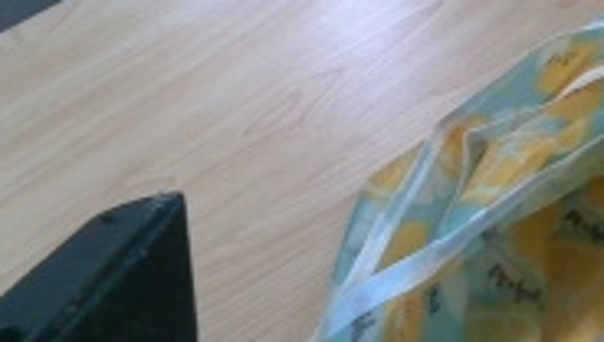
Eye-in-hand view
Depth estimate for the spot at pixel column 244, row 50, please.

About 38.9 centimeters.

distance the spot at pixel column 34, row 54 and the spot at pixel column 520, row 300

My estimate is 31.5 centimeters.

Which one's further back, the spot at pixel column 34, row 54 or the spot at pixel column 494, row 11?

That would be the spot at pixel column 34, row 54.

Tell me if the spot at pixel column 109, row 133 is beyond 20 centimeters from the camera.

Yep

distance camera the spot at pixel column 487, row 327

Estimated at 22.5 centimeters.

